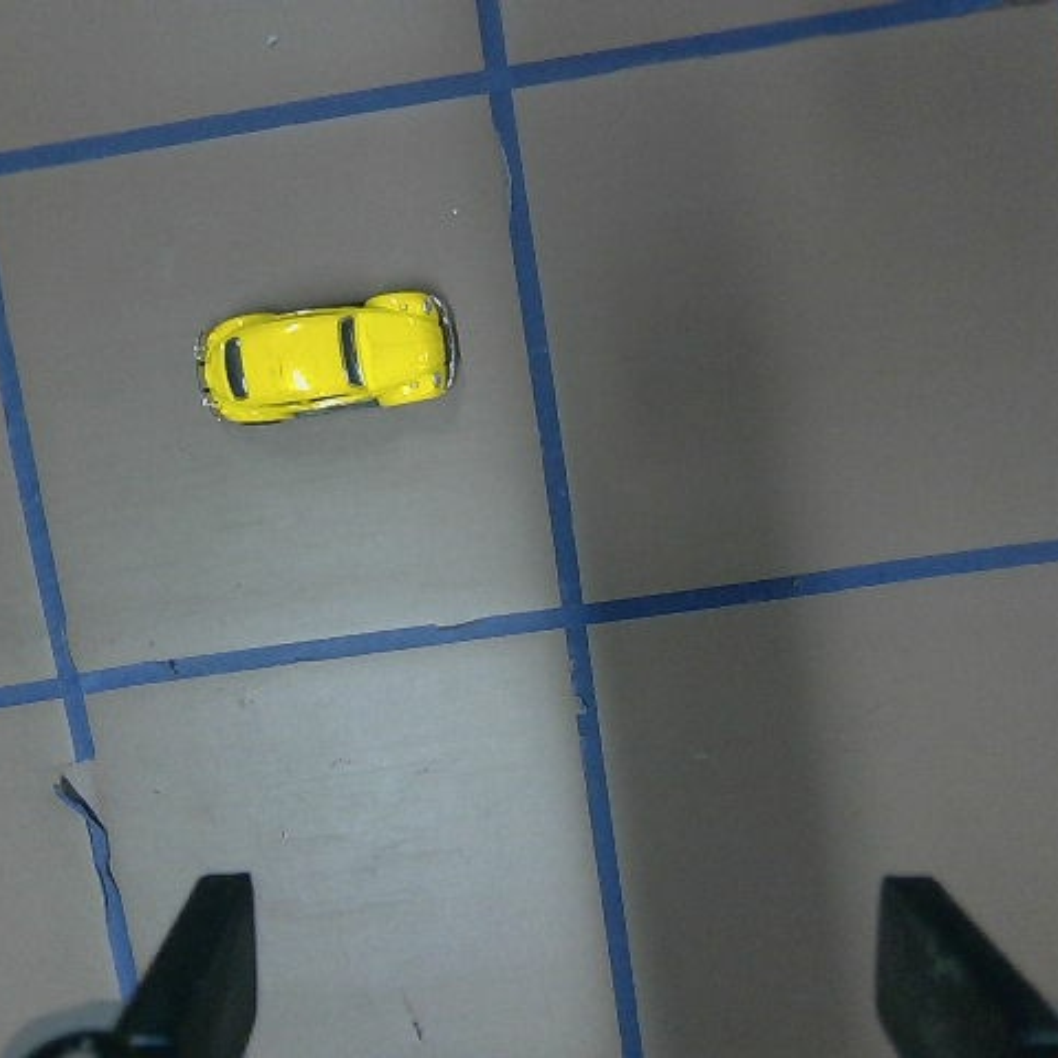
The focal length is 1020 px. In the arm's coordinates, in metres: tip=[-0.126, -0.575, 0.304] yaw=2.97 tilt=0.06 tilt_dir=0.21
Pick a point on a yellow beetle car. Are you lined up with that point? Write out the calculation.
Yellow beetle car: pixel (389, 351)
Spot straight below the gripper: (542, 571)
Error right in the picture ≈ -0.065 m
Error up in the picture ≈ 0.099 m
Picture right, in the arm's axes = (cos(yaw), sin(yaw)) = (cos(2.97), sin(2.97)) = (-0.985, 0.171)
Picture up, in the arm's axes = (-sin(yaw), cos(yaw)) = (-0.171, -0.985)
Move = error right · picture right + error up · picture up = -0.065 · (-0.985, 0.171) + 0.099 · (-0.171, -0.985) = (0.047, -0.109) m
Goal = tip + move = (-0.126, -0.575) + (0.047, -0.109) = (-0.079, -0.684) m
Distance to move = √(0.047² + (-0.109)²) = 0.119 m
Lined up (within 0.02 m)? 0.119 ≥ 0.02, so no
